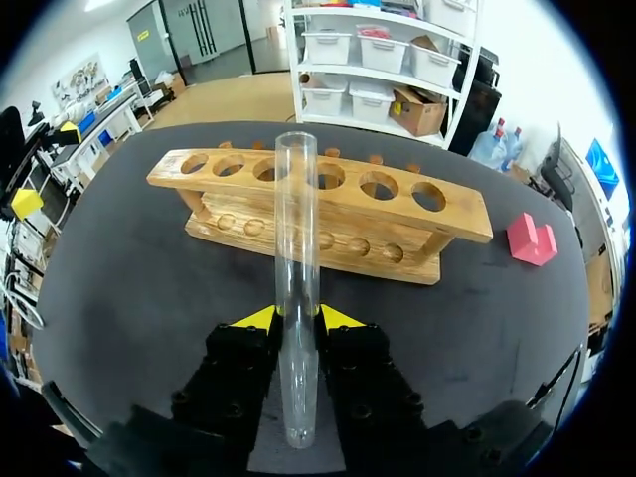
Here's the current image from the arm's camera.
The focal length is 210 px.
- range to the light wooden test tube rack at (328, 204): 4 in.
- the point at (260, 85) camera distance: 89 in.
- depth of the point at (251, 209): 7 in.
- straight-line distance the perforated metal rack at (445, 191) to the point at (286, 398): Perforated metal rack not visible.
